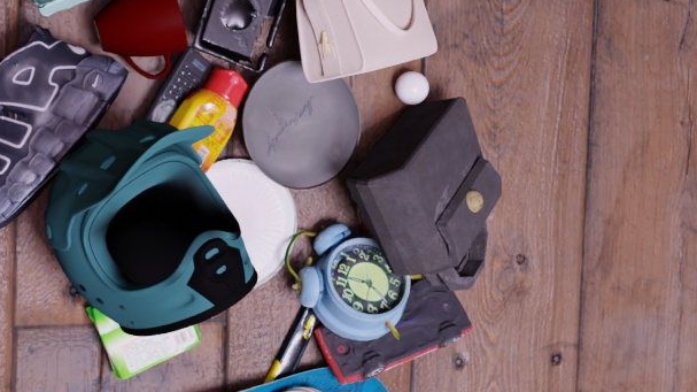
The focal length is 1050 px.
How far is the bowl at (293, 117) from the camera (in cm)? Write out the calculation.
Endpoints: (296, 60), (296, 189)
Physical span ≈ 15.0 cm
Span in the image = 189 − 60 = 129 px
Depth = focal length × physical span ÷ span in the image = 1050 × 15.0 ÷ 129 = 122.1 cm
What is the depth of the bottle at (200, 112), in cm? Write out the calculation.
Endpoints: (235, 71), (201, 169)
Physical span ≈ 11.8 cm
Span in the image = √((235 − 201)² + (169 − 71)²) = 104 px
Depth = focal length × physical span ÷ span in the image = 1050 × 11.8 ÷ 104 = 119.1 cm
